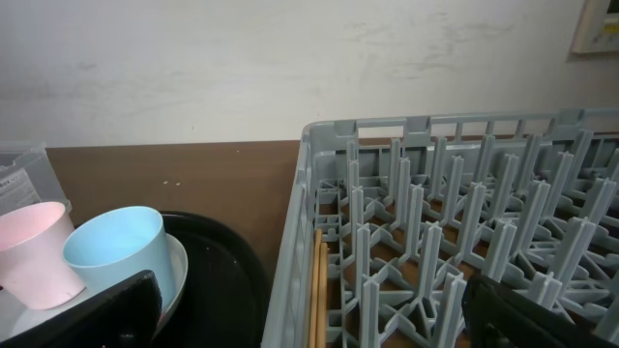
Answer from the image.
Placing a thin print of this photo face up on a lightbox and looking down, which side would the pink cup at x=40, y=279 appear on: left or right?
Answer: Left.
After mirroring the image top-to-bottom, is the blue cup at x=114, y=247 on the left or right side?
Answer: Left.
